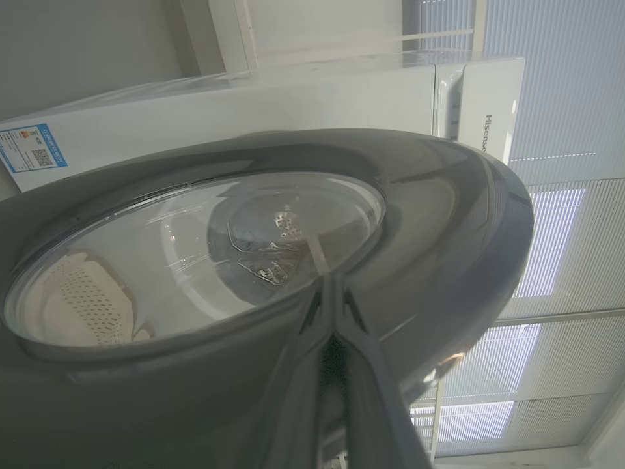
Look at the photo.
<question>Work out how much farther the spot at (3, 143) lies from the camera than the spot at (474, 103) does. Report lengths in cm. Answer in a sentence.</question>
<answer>I'd say 11.4 cm.</answer>
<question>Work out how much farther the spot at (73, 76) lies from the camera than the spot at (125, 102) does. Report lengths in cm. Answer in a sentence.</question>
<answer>I'd say 13.6 cm.</answer>
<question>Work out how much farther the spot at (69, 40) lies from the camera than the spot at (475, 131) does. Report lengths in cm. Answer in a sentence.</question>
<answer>I'd say 18.6 cm.</answer>
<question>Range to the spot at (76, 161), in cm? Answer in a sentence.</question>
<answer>It's about 51.8 cm away.</answer>
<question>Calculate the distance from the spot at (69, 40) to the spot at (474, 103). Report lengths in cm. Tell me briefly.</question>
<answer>Around 72.9 cm, point to point.</answer>
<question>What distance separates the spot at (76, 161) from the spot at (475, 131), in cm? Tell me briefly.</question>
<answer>60.4 cm</answer>
